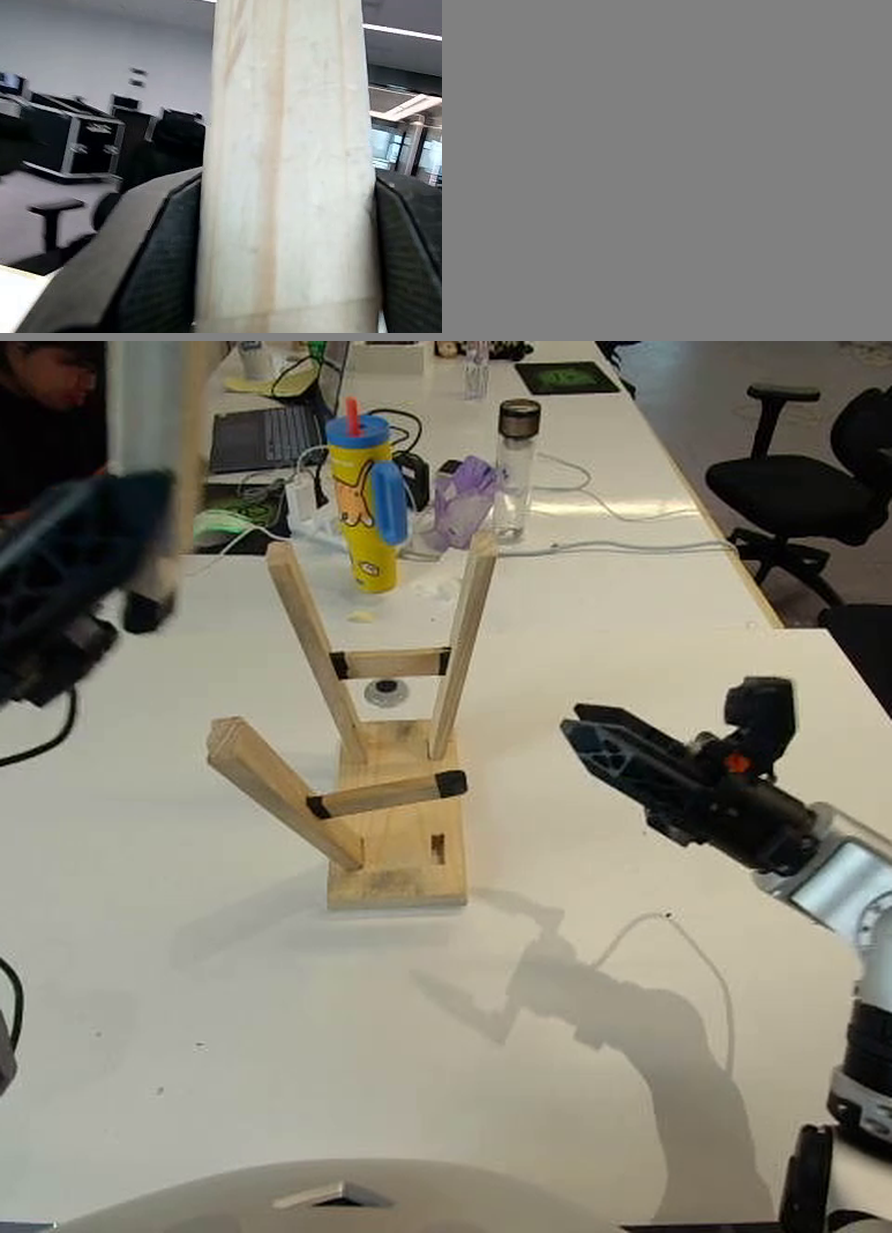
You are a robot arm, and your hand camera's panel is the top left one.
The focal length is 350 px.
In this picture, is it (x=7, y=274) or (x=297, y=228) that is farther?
(x=7, y=274)

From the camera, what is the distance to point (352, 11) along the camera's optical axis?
0.285 feet

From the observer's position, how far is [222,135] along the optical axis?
3.24 inches

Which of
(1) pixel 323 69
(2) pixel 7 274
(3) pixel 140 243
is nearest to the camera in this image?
(3) pixel 140 243

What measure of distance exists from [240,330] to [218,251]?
0.62 inches

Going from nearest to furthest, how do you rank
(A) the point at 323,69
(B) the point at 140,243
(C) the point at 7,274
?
(B) the point at 140,243 < (A) the point at 323,69 < (C) the point at 7,274

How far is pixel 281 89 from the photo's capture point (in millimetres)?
82

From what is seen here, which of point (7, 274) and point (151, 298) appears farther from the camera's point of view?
point (7, 274)

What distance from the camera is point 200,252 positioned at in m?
0.078

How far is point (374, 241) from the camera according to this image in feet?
0.234

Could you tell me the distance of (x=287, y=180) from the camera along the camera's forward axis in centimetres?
7.6

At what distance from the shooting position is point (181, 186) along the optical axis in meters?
0.077

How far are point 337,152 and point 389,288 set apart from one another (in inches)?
1.20

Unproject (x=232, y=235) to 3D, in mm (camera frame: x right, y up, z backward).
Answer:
(3, -15, -75)

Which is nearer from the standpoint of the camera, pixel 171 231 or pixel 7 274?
pixel 171 231

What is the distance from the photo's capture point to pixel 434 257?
5.1 cm

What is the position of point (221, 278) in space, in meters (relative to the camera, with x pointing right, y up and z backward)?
(0.000, -0.023, -0.074)

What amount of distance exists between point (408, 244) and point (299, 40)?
55 mm

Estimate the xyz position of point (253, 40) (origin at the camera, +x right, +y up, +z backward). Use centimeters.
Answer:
(0.8, 3.1, -8.7)

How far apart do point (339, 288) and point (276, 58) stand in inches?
2.16

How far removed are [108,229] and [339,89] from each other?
0.192 ft

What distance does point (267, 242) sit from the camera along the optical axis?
0.241 feet
